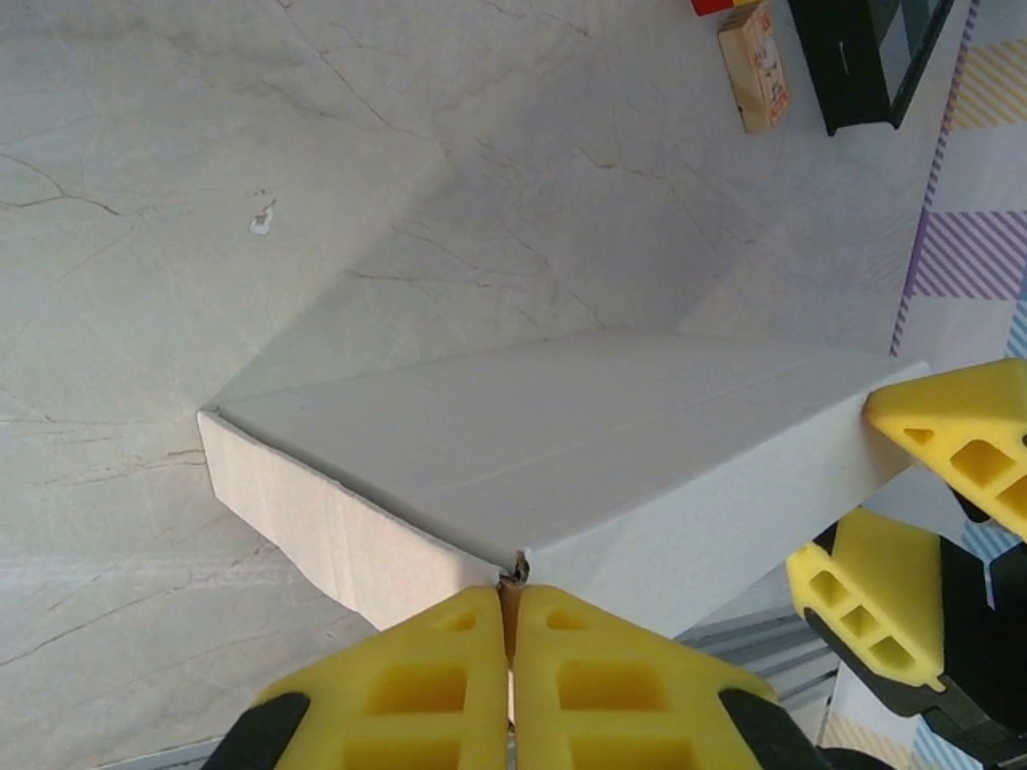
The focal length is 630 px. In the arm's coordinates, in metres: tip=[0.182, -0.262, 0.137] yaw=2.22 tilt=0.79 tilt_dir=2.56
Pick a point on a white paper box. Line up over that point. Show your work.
White paper box: pixel (653, 466)
Going straight down, the gripper lands at: (387, 552)
Error right in the image: about 0.048 m
Error up in the image: about 0.011 m
Image right, in the arm's axes = (cos(yaw), sin(yaw)) = (cos(2.22), sin(2.22)) = (-0.605, 0.797)
Image up, in the arm's axes = (-sin(yaw), cos(yaw)) = (-0.797, -0.605)
Move = error right * image right + error up * image up = 0.048 * (-0.605, 0.797) + 0.011 * (-0.797, -0.605) = (-0.038, 0.032) m
Target = tip + move = (0.182, -0.262) + (-0.038, 0.032) = (0.144, -0.230) m
Distance to move = sqrt((-0.038)^2 + 0.032^2) = 0.050 m
Lined up before the move (within 0.02 m)? 0.050 >= 0.02, so no
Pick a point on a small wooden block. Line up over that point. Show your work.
Small wooden block: pixel (755, 63)
Going straight down, the gripper lands at: (387, 552)
Error right in the image: about 0.278 m
Error up in the image: about 0.148 m
Image right, in the arm's axes = (cos(yaw), sin(yaw)) = (cos(2.22), sin(2.22)) = (-0.605, 0.797)
Image up, in the arm's axes = (-sin(yaw), cos(yaw)) = (-0.797, -0.605)
Move = error right * image right + error up * image up = 0.278 * (-0.605, 0.797) + 0.148 * (-0.797, -0.605) = (-0.286, 0.132) m
Target = tip + move = (0.182, -0.262) + (-0.286, 0.132) = (-0.104, -0.130) m
Distance to move = sqrt((-0.286)^2 + 0.132^2) = 0.315 m
Lined up before the move (within 0.02 m)? 0.315 >= 0.02, so no
